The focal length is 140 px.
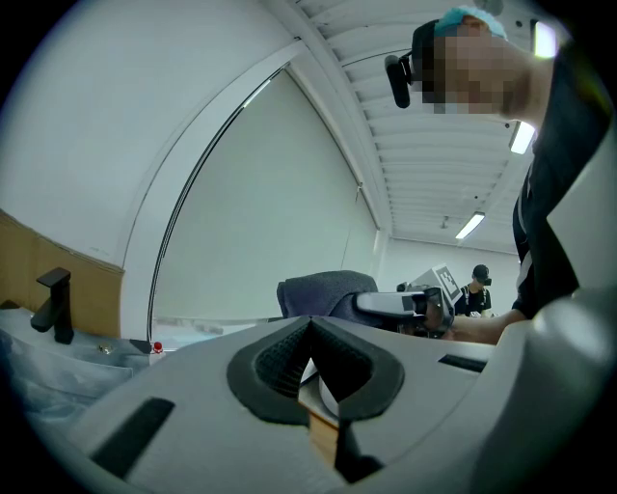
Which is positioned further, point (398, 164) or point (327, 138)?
point (398, 164)

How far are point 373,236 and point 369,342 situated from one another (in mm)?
3535

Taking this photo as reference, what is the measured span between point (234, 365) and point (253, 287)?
889 millimetres

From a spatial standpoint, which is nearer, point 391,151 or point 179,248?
point 179,248

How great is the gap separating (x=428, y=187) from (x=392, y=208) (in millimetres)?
1063

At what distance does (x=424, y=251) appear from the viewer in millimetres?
3368

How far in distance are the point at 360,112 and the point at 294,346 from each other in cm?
201.4

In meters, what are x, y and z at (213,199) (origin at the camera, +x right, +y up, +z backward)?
(-0.461, 0.221, -0.626)

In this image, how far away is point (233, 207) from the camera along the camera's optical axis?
0.717m

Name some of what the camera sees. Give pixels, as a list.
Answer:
- cloth [323, 291]

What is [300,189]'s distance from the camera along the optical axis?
1.123 meters

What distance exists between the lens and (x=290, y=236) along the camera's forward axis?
1.091 meters

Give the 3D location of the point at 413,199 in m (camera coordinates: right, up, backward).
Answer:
(2.075, 0.889, -2.448)

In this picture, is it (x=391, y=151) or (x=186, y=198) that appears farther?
(x=391, y=151)

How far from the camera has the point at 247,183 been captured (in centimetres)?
76.0

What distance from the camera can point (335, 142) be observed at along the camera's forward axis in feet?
4.949

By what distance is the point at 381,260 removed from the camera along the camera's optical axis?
10.939ft

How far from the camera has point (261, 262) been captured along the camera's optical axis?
0.898 m
